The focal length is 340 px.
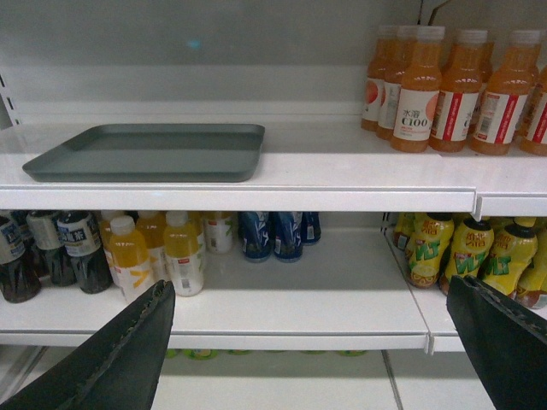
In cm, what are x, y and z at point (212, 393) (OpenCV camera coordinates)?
(-15.6, 42.4, 79.1)

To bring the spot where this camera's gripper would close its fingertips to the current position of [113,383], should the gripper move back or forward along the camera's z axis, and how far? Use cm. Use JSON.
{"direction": "back", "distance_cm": 3.3}

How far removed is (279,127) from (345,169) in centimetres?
24.9

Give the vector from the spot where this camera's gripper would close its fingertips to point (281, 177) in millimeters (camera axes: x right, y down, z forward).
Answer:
(-6, -73, 406)

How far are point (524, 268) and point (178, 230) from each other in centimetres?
64.4

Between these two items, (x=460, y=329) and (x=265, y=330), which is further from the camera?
(x=265, y=330)

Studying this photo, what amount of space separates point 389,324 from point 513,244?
0.858ft

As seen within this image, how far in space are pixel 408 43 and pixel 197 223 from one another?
19.81 inches

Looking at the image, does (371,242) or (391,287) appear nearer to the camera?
(391,287)

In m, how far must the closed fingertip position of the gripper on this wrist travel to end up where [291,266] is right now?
0.699

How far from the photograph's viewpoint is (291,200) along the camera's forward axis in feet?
1.552

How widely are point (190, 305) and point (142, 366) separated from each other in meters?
0.635

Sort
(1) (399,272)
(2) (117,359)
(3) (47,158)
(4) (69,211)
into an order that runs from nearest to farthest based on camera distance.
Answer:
(2) (117,359), (3) (47,158), (4) (69,211), (1) (399,272)

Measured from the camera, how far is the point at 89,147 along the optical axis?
611 mm

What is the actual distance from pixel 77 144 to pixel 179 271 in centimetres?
29.5

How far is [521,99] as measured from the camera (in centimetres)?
55.5

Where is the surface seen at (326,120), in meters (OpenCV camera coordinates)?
(0.105, -0.204, 0.774)

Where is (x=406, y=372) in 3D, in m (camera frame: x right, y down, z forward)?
(0.308, 0.395, 0.829)

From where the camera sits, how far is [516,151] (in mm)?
611

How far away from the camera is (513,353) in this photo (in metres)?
0.078

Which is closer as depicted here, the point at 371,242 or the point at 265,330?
the point at 265,330

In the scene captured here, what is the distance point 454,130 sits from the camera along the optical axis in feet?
1.950

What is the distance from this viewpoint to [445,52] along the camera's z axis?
608 millimetres

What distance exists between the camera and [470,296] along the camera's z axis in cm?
9.0

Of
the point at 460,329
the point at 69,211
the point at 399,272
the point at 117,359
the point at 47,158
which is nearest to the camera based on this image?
the point at 117,359

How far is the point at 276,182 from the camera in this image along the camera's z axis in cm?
49.1

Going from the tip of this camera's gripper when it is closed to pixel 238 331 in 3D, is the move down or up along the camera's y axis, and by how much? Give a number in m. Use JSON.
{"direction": "down", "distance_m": 0.199}
